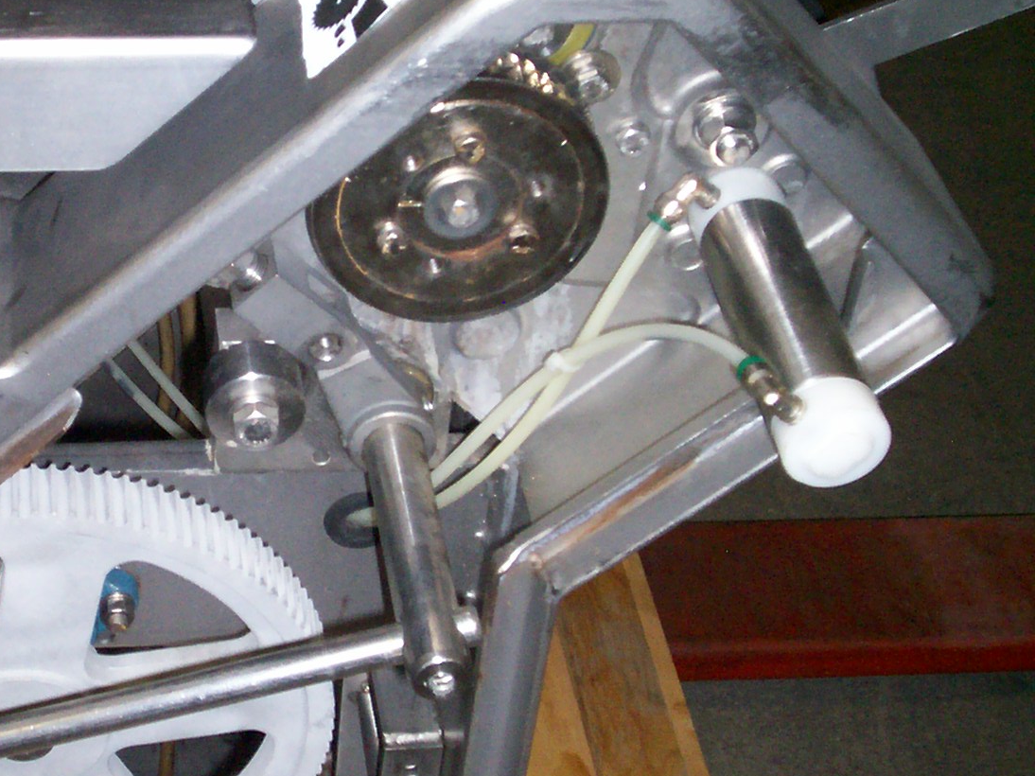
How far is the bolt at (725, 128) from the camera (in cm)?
84.0
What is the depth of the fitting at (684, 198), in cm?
84.7
